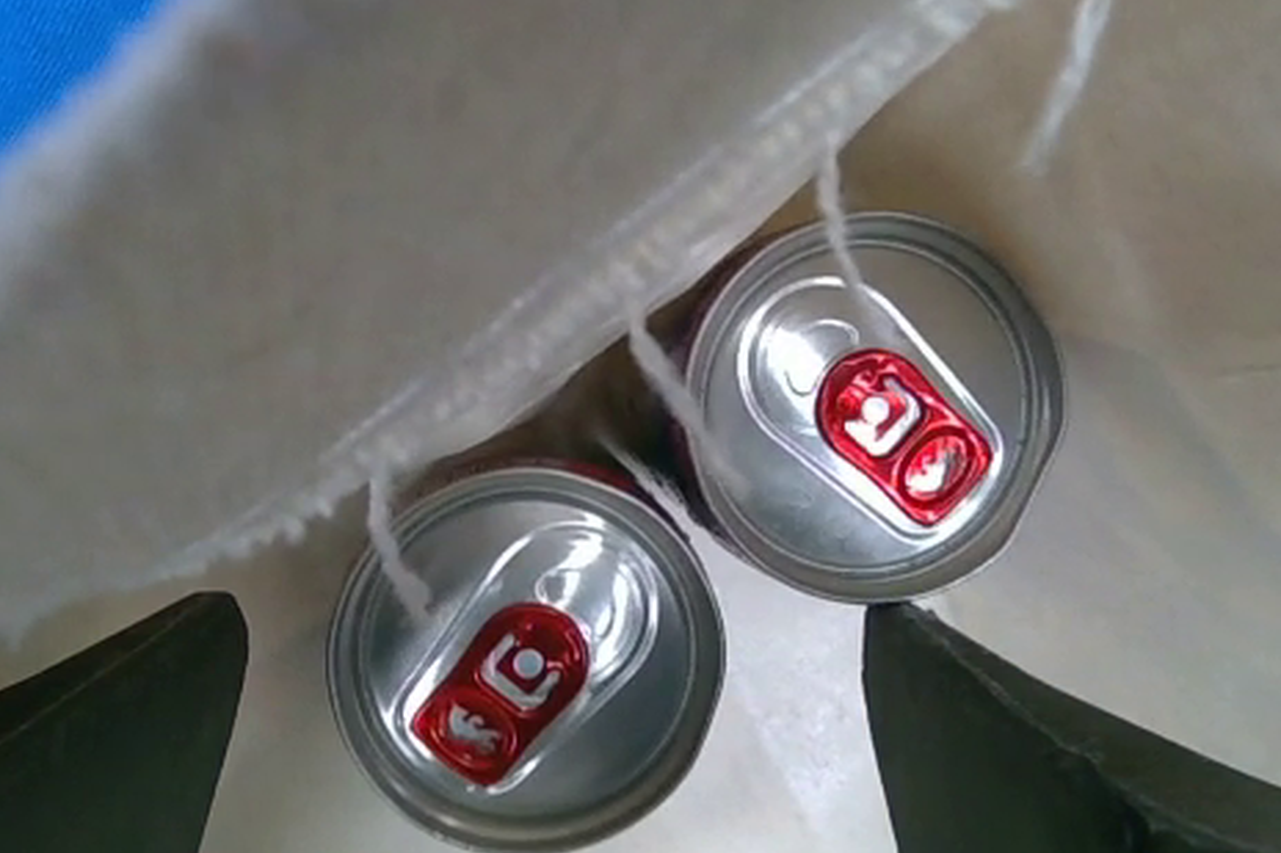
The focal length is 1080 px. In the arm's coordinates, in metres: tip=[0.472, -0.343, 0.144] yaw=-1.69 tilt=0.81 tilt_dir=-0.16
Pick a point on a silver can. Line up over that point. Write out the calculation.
Silver can: pixel (525, 719)
Where the gripper would land: (549, 617)
Gap right in the picture ≈ -0.004 m
Gap up in the picture ≈ -0.012 m
Picture right, in the arm's axes = (cos(yaw), sin(yaw)) = (cos(-1.69), sin(-1.69)) = (-0.119, -0.993)
Picture up, in the arm's axes = (-sin(yaw), cos(yaw)) = (0.993, -0.119)
Move = gap right × picture right + gap up × picture up = -0.004 × (-0.119, -0.993) + (-0.012) × (0.993, -0.119) = (-0.011, 0.005) m
Goal = tip + move = (0.472, -0.343) + (-0.011, 0.005) = (0.461, -0.338) m
Distance to move = √((-0.011)² + 0.005²) = 0.012 m
Lined up before moving (within 0.02 m)? 0.012 < 0.02, so yes
